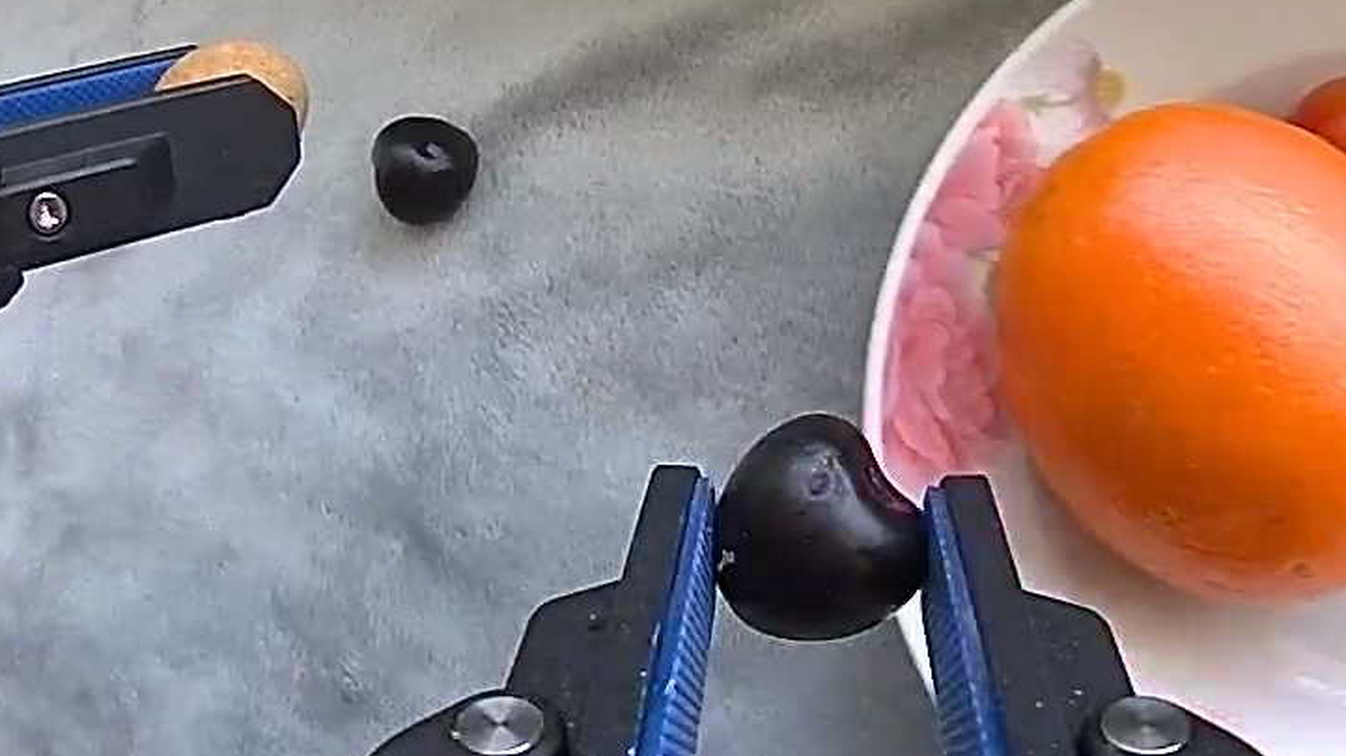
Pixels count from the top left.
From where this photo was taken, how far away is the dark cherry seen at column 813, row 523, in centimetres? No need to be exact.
Its depth is about 11cm.
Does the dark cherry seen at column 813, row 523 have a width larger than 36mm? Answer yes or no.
no
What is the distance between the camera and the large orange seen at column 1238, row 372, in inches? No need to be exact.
Depth: 5in.
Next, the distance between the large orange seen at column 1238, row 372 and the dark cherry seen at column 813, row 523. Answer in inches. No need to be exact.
Roughly 2in.
